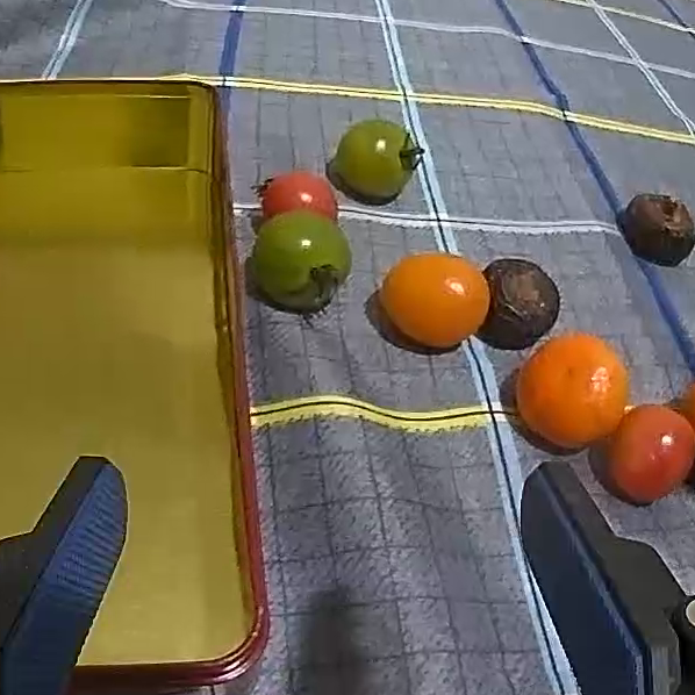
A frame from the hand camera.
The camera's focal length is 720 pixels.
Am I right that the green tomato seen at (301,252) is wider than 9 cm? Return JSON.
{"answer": false}
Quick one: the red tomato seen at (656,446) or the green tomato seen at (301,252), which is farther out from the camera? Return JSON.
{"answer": "green tomato"}
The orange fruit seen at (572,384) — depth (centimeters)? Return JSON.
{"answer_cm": 23.0}
